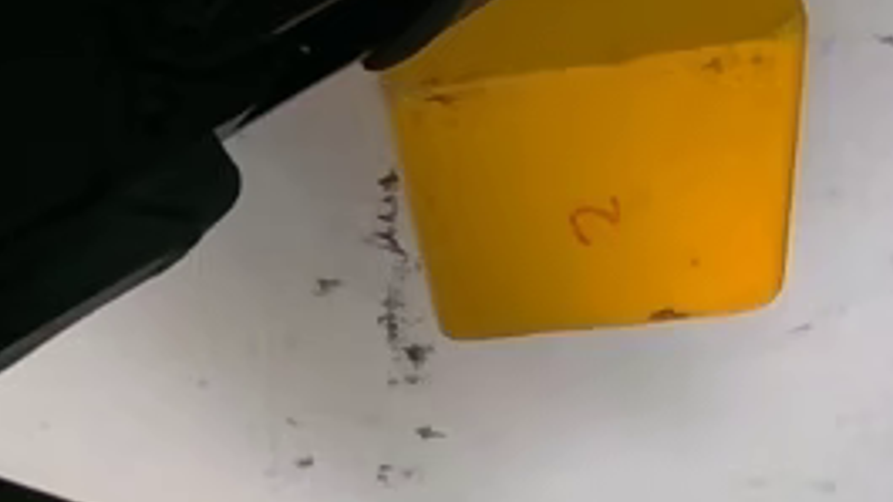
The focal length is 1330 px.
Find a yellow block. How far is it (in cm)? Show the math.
Pixel: (601, 133)
Edges: (396, 123), (805, 35)
Size in the image = √((805 − 396)² + (123 − 35)²) = 418 px
True size ≈ 4.5 cm
Distance from the camera = focal length × true size / size in the image = 1330 × 4.5 / 418 = 14.3 cm
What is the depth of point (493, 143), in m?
0.15
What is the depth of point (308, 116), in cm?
21.8
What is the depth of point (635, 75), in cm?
14.3
